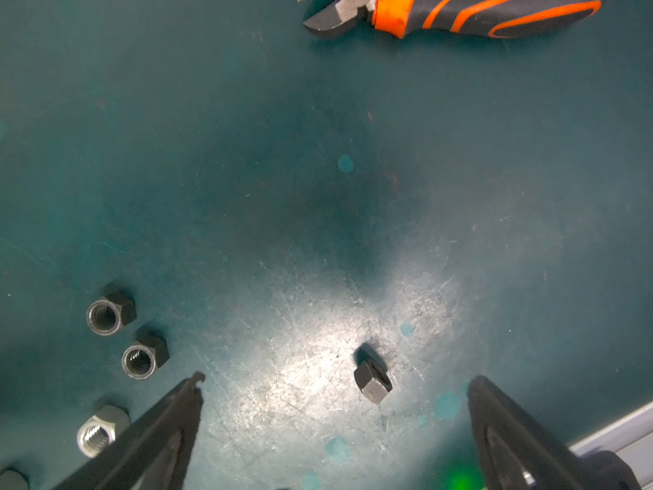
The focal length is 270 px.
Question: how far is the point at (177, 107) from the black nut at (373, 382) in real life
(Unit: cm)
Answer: 18.7 centimeters

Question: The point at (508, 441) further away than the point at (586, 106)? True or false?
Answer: false

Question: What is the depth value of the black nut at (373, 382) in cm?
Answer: 15.6 centimeters

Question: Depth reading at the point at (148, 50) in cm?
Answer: 16.1 centimeters

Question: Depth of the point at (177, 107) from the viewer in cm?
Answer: 16.4 centimeters

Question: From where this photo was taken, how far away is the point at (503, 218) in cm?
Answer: 16.3 centimeters

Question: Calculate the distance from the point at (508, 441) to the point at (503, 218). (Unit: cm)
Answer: 12.1 centimeters

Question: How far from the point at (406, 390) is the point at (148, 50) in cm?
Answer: 24.9 centimeters

